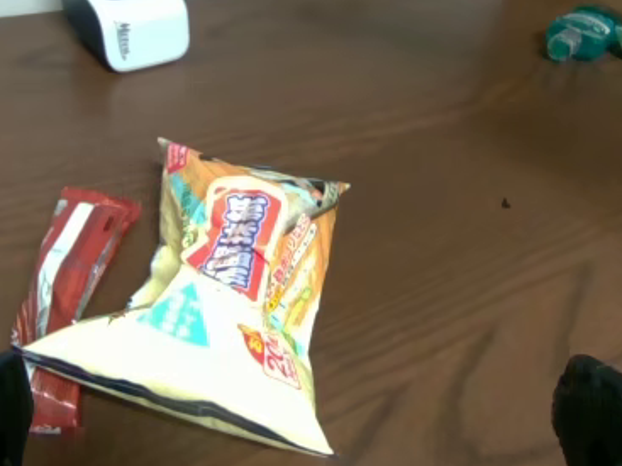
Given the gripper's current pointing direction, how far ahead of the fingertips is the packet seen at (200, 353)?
10.7 cm
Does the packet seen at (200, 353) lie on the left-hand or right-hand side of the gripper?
left
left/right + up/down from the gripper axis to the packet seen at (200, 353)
left: 3.6 cm, down: 9.1 cm
